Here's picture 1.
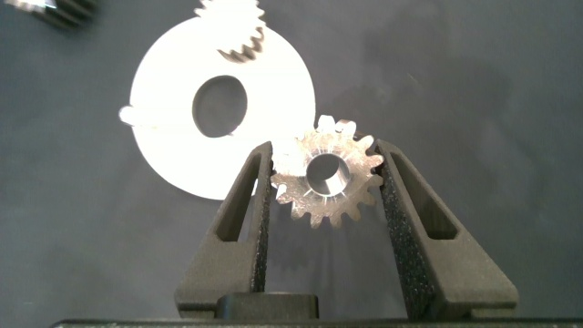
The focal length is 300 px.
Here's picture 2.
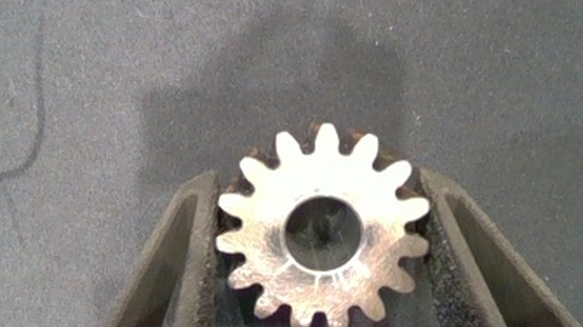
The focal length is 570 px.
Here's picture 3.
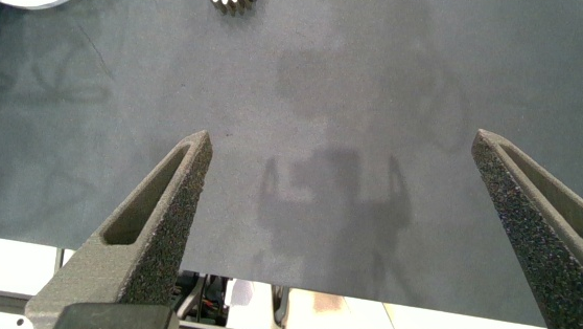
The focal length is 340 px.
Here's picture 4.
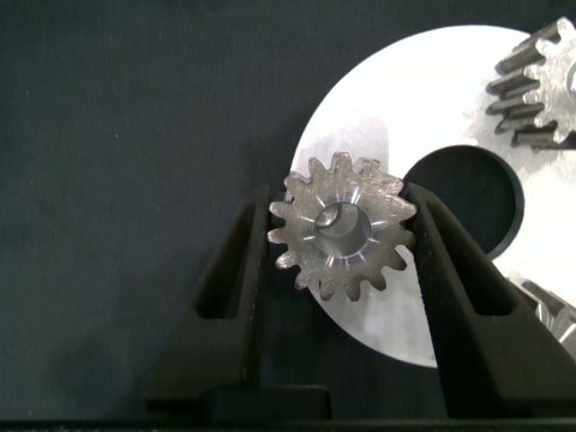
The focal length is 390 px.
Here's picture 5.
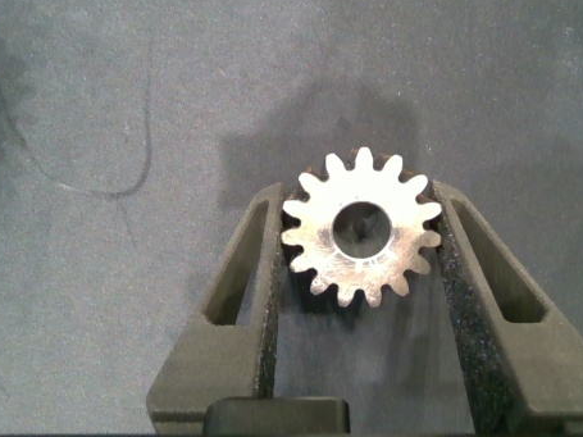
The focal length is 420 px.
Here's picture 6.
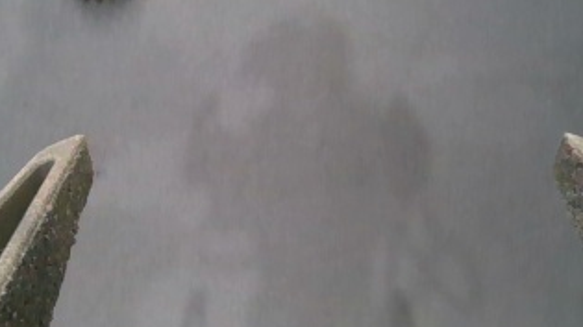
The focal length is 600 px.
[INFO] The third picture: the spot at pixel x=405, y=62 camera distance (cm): 28.6
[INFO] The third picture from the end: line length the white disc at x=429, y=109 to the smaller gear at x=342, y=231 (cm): 7.2
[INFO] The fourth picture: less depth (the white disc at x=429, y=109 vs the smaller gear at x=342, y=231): smaller gear
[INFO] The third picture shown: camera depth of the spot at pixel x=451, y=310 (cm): 29.5
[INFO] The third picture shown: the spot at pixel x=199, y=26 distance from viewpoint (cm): 29.9
